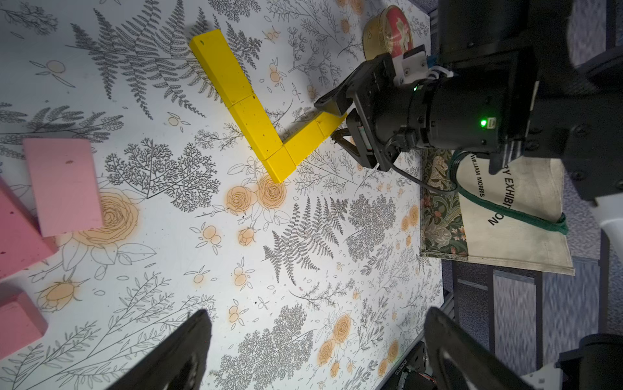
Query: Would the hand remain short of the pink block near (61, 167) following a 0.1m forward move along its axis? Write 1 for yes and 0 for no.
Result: 0
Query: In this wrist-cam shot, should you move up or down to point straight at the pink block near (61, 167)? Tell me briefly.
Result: Up, in the camera frame.
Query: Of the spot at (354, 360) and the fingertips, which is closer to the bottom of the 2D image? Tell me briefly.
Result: The spot at (354, 360) is closer to the bottom edge than the fingertips.
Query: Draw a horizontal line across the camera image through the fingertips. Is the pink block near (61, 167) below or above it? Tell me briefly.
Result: The pink block near (61, 167) appears above the fingertips in the camera image.
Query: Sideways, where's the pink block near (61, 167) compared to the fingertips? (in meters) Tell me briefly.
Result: Approximately 0.168m to the left.
